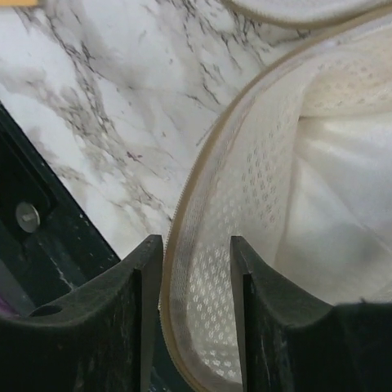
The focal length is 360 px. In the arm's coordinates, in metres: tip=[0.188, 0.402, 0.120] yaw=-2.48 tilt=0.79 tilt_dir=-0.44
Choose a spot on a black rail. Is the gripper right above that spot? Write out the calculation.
Black rail: pixel (33, 237)
Where the gripper would land: (202, 236)
Gap right in the picture: about -0.225 m
Gap up in the picture: about -0.056 m
Picture right, in the arm's axes = (cos(yaw), sin(yaw)) = (cos(-2.48), sin(-2.48)) = (-0.789, -0.614)
Picture up, in the arm's axes = (-sin(yaw), cos(yaw)) = (0.614, -0.789)
Move = gap right * picture right + gap up * picture up = -0.225 * (-0.789, -0.614) + (-0.056) * (0.614, -0.789) = (0.143, 0.182) m
Target = tip + move = (0.188, 0.402) + (0.143, 0.182) = (0.331, 0.584) m
Length of the move = sqrt(0.143^2 + 0.182^2) = 0.231 m
Lined up (within 0.02 m)? 0.231 >= 0.02, so no
